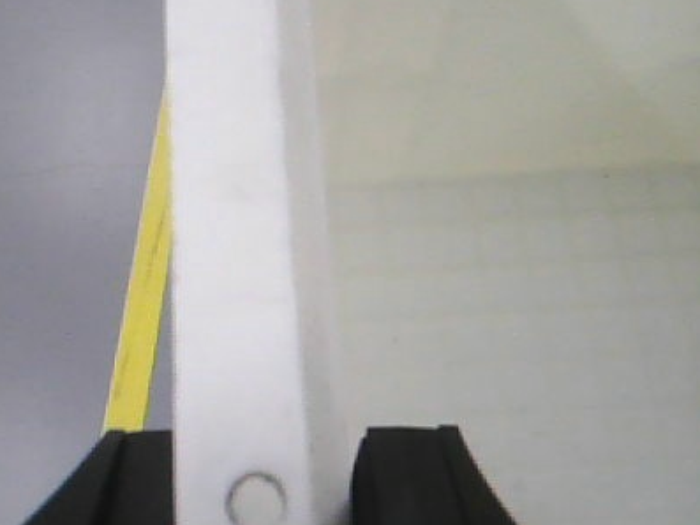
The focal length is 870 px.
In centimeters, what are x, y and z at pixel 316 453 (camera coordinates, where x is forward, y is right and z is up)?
(8.8, -0.3, -1.9)

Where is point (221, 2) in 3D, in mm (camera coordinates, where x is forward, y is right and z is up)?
(104, -15, 31)

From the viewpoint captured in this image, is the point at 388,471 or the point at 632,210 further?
the point at 632,210

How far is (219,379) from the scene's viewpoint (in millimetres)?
88

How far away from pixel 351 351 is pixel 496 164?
0.088 meters

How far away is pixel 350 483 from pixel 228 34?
0.181 feet

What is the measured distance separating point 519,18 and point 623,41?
3.8 centimetres

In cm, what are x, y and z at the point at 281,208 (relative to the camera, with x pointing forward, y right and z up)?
(9.7, -0.8, 0.6)

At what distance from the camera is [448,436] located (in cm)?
10.5

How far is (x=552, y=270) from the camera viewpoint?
330 millimetres

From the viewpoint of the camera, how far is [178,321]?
3.57 inches

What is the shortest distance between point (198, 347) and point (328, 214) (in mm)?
255

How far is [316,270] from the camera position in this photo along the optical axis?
0.106 meters

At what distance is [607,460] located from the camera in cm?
30.7

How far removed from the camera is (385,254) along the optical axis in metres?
0.332

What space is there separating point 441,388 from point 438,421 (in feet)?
0.038

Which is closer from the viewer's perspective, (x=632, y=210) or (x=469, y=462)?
(x=469, y=462)

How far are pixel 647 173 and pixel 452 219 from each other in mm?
77

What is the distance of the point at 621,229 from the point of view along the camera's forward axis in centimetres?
33.8

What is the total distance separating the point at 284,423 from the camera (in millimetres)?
86

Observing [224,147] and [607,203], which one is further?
[607,203]
